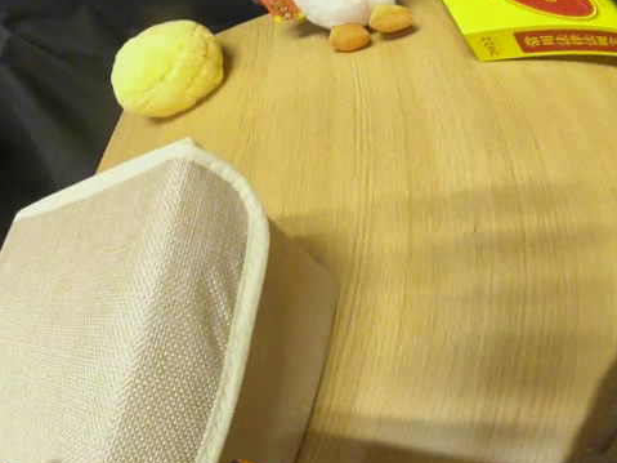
how far away is the round yellow bun near (168, 68) from the point at (429, 151)
In mm, please. 344
From this vantage point, how far off is the round yellow bun near (168, 68), in mm? 496
Taking depth into account, what's the distance between the point at (450, 183) and the point at (161, 134), in mm? 430
the depth at the point at (374, 294), in mm? 323
